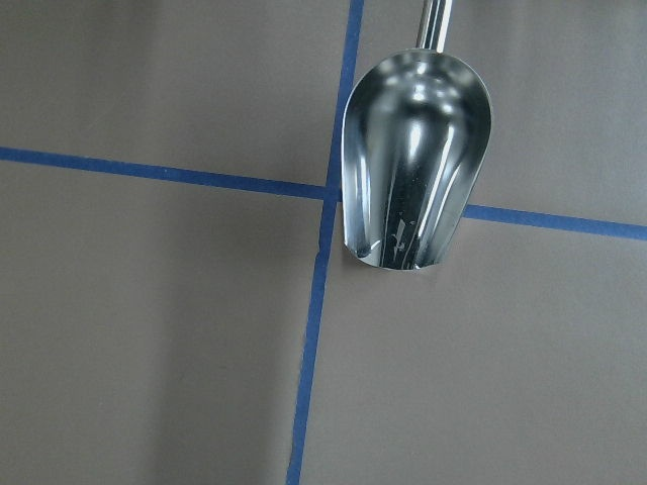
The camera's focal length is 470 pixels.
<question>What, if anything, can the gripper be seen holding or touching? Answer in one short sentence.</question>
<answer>No gripper fingers are visible, so it can't be seen holding or touching anything.</answer>
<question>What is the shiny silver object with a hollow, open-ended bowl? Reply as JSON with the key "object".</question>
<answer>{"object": "metal scoop"}</answer>
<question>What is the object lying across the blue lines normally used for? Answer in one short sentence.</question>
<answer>It is used for picking up and pouring loose dry goods such as ice, flour or grain.</answer>
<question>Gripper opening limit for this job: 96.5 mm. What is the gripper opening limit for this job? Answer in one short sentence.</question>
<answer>The gripper opening limit is 96.5 mm.</answer>
<question>From where this photo was taken, how far away is the metal scoop at (416,166)? Measure in millimeters. No need to be exact. Reply in plain English.</question>
<answer>Roughly 318 mm from the viewpoint.</answer>
